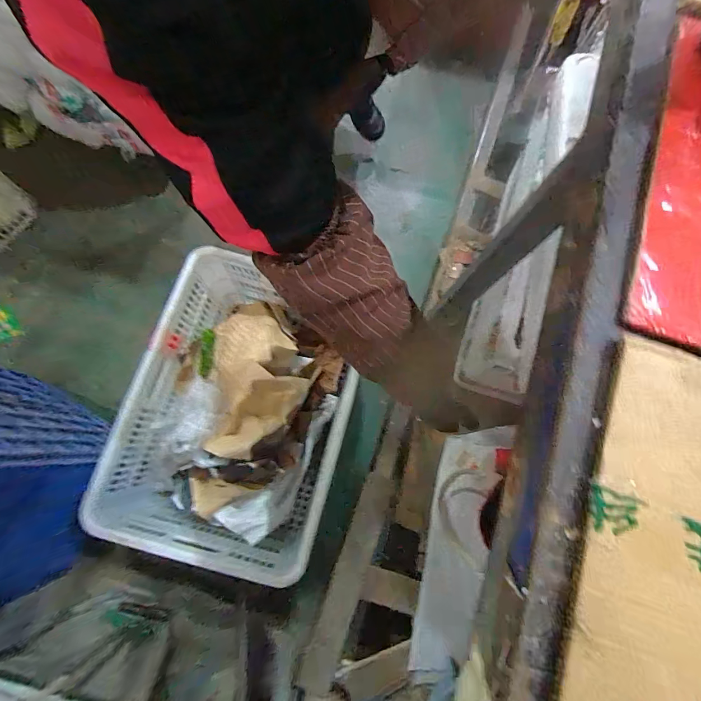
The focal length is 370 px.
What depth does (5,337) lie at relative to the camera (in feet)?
3.13

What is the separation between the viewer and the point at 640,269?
245 millimetres

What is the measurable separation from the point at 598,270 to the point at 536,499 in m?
0.16

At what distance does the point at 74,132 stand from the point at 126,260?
0.41 m

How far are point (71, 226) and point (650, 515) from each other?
148.4 cm

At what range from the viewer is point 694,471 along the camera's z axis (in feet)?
0.69

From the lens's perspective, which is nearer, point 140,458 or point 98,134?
point 140,458

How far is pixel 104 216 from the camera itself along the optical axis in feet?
4.07

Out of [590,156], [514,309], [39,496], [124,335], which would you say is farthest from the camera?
[124,335]

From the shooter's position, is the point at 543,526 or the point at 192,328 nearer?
the point at 543,526

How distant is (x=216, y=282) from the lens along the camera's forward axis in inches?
34.83

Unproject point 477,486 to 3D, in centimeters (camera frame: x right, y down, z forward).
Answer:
(25.5, 27.3, 73.1)

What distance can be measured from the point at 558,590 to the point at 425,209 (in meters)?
1.27

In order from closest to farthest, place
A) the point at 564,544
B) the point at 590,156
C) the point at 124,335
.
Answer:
the point at 564,544, the point at 590,156, the point at 124,335

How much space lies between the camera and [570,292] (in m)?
0.27

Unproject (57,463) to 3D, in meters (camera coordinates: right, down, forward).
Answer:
(-0.573, 0.222, 0.714)

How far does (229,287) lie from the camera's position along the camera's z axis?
0.93 m

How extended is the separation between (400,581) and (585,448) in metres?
0.71

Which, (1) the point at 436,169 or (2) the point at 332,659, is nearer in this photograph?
(2) the point at 332,659

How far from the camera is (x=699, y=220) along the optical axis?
256 mm

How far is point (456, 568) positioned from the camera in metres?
0.70

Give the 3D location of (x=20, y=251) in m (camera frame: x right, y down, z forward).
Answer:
(-1.034, -0.309, 1.144)

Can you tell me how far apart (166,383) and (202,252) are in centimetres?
30.2
